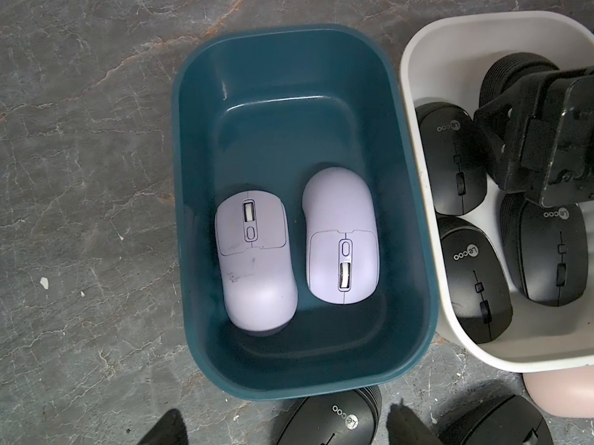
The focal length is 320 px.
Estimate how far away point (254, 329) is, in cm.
24.5
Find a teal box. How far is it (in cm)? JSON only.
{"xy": [287, 102], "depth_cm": 29.3}
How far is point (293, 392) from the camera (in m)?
0.19
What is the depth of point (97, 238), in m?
0.28
